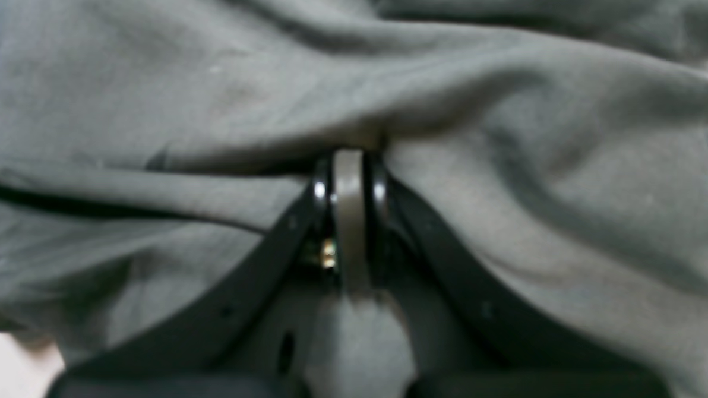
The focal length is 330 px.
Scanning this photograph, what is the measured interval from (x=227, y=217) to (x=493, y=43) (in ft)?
0.33

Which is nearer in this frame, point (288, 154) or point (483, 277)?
point (483, 277)

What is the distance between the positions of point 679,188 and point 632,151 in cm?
1.8

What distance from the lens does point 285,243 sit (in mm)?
75

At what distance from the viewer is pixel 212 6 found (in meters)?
0.11

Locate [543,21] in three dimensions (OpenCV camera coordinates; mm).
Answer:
(62, -58, 105)

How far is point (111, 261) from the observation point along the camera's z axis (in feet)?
0.34

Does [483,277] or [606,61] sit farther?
[606,61]

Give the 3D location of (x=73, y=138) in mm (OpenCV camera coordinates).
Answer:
(-90, -20, 106)

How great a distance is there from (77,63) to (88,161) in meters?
0.03

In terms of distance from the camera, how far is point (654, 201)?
0.334ft

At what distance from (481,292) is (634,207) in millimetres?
80

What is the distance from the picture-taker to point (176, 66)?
0.362ft

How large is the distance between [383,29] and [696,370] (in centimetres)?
16.1

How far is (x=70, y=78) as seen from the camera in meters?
0.10

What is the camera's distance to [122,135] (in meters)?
0.11

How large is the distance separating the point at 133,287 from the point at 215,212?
0.124 ft

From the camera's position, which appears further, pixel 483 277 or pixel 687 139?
pixel 687 139

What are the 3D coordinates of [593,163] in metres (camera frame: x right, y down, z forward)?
(0.080, -0.012, 0.106)

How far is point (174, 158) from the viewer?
105 millimetres

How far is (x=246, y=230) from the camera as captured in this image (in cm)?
10.4
